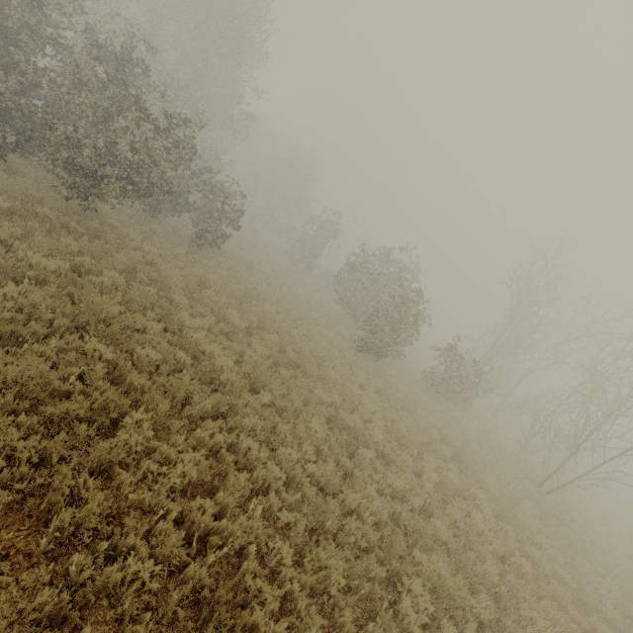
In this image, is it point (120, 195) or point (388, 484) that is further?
point (120, 195)

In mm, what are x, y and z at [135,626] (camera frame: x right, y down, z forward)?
(-1900, 3264, 3332)

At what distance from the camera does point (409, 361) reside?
2419 centimetres

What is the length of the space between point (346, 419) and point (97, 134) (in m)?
13.0

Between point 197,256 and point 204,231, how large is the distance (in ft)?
8.37

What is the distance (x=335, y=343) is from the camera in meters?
16.9

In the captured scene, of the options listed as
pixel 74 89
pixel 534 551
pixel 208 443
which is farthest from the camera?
pixel 74 89

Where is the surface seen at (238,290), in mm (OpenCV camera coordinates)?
(-3766, -1271, 15352)

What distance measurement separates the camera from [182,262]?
13984mm

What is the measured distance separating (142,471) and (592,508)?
76.0ft

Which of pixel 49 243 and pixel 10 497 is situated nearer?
pixel 10 497

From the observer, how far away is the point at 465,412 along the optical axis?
67.5 ft

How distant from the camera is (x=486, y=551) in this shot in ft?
25.8

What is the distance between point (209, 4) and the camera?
19.5 metres

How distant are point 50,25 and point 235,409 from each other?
568 inches

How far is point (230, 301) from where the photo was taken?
13.1 metres

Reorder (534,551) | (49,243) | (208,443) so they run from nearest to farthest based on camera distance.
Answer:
(208,443) → (49,243) → (534,551)

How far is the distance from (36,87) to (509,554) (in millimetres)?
21028

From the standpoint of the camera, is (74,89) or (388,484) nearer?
(388,484)

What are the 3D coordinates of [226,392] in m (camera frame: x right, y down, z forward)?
(-2.20, 1.86, 7.79)

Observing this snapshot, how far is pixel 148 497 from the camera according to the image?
172 inches

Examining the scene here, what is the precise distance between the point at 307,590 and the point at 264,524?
1.13 meters

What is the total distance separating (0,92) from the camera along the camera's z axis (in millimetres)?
11422
